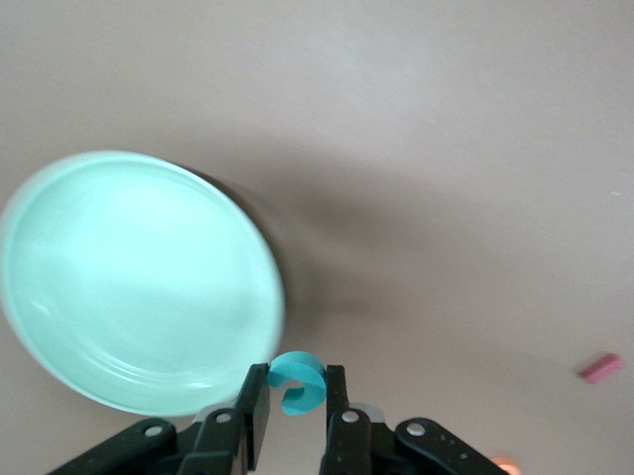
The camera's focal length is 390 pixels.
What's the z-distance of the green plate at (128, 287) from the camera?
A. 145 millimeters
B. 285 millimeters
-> B.
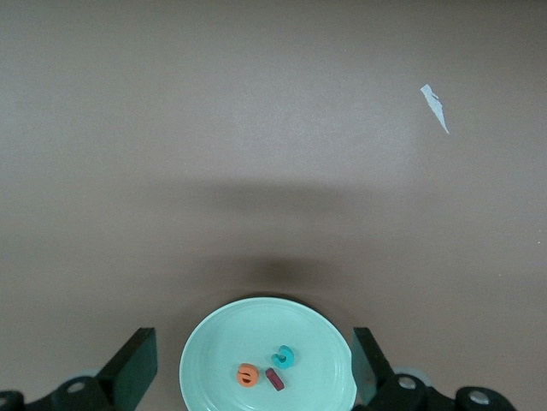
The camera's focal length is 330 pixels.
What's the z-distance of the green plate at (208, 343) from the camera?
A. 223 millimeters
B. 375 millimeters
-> B.
